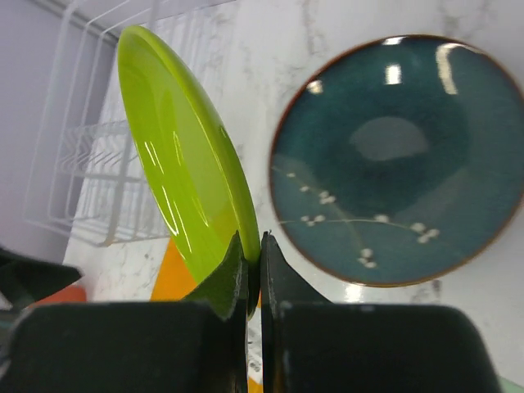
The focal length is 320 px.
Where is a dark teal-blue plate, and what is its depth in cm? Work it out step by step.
Location: (397, 164)
Endpoints: (397, 37), (397, 285)
Span in the image = 285 - 37 = 248 px
Physical span ~ 20.9 cm
Depth = focal length * physical span / span in the image = 320 * 20.9 / 248 = 27.0 cm
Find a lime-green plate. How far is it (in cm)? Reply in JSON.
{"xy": [190, 160], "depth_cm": 19.8}
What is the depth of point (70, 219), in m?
0.741
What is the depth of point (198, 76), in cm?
51.0
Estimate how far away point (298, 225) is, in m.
0.309
